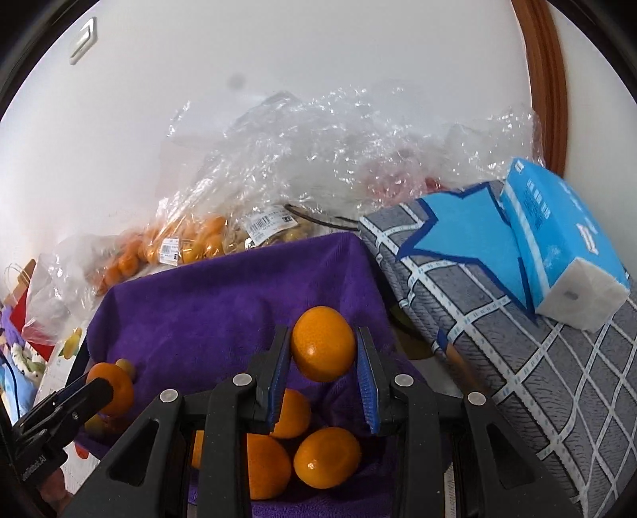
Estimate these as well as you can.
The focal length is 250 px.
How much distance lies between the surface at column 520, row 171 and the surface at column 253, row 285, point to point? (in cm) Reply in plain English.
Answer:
Roughly 28.5 centimetres.
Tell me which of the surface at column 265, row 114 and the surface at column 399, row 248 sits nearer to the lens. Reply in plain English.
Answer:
The surface at column 399, row 248, by the look of it.
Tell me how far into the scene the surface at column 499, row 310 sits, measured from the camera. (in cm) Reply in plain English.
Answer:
Depth: 11.7 centimetres.
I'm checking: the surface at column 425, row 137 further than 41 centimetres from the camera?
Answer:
nope
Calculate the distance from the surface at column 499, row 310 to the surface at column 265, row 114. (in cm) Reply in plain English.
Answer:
34.6 centimetres or so.
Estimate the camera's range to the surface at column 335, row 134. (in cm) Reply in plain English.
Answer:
I'd say 28.8 centimetres.
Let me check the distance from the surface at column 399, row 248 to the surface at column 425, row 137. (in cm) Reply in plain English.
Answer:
22.9 centimetres
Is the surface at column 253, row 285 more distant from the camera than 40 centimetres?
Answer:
nope
